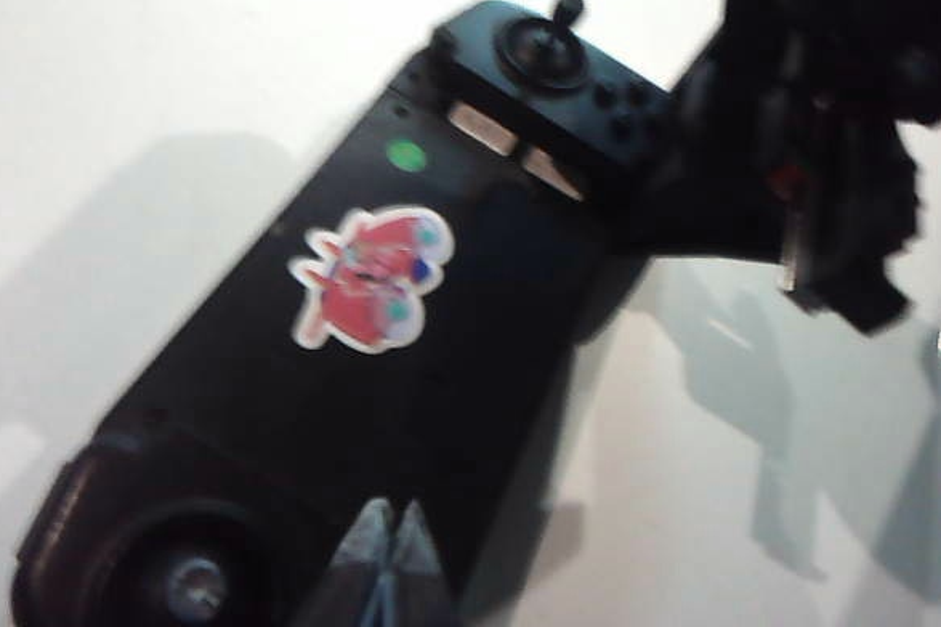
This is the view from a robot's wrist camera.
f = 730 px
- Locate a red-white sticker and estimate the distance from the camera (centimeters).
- (372, 278), 17.7 centimeters
